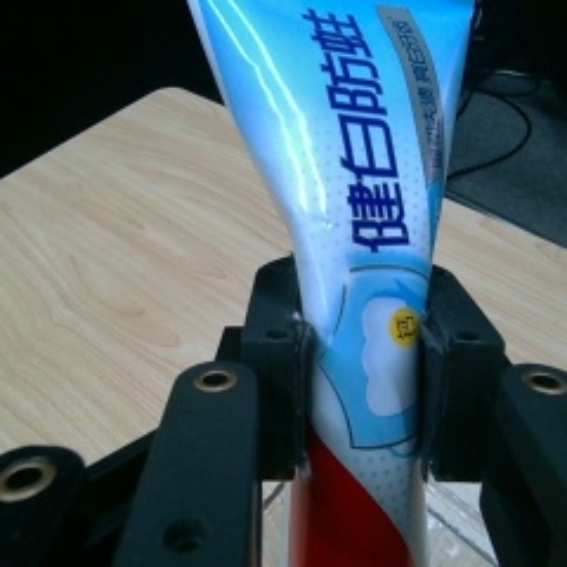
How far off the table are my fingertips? 20.0 centimeters
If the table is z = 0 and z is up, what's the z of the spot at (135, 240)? 0.0 centimeters
